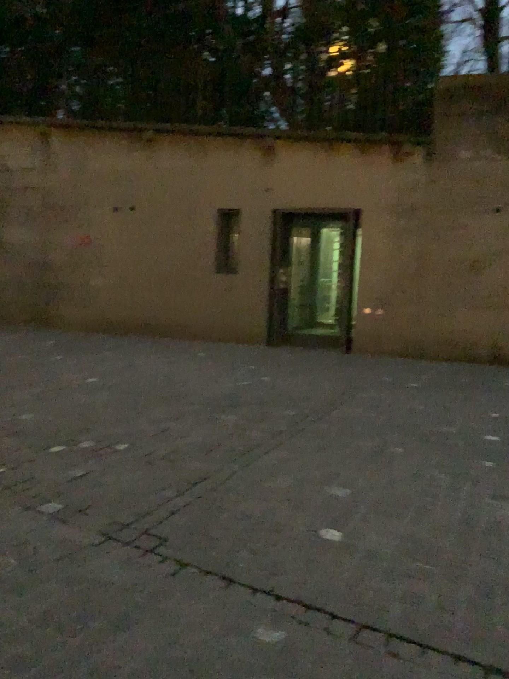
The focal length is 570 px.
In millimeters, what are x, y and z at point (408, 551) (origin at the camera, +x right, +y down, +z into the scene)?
(676, 959, 2471)

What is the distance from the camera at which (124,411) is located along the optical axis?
4.47 meters

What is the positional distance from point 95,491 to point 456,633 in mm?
1849

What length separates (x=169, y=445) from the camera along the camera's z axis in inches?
147

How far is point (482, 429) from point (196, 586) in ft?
9.18

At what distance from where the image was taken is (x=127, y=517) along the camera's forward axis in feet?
8.85

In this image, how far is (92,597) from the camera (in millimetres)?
2037

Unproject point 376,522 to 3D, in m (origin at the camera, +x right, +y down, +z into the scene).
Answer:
(0.59, 0.92, 2.73)

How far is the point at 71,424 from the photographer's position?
13.4 feet

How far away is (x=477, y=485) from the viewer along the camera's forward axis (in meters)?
3.21

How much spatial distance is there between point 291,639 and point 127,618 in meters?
0.56

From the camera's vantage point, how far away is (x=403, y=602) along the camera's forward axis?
212cm

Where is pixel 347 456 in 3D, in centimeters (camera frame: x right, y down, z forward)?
(60, 79, 359)

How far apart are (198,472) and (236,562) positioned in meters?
0.99

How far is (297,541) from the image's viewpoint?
8.34ft

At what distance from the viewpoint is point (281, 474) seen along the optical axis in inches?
129

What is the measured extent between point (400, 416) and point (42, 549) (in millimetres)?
2913
